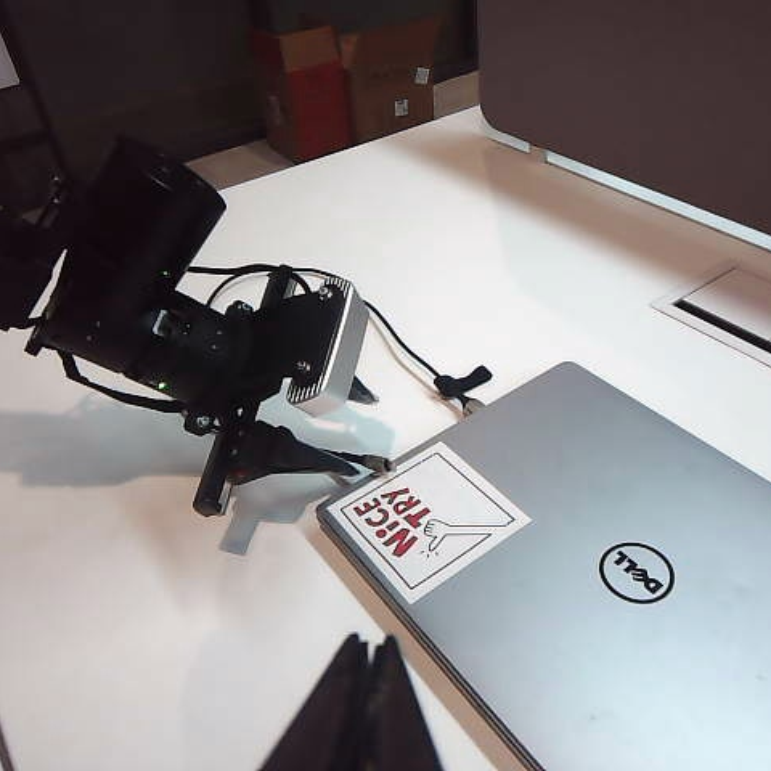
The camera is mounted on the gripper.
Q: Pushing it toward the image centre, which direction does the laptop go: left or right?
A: left
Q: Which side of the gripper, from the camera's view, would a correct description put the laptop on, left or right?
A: right
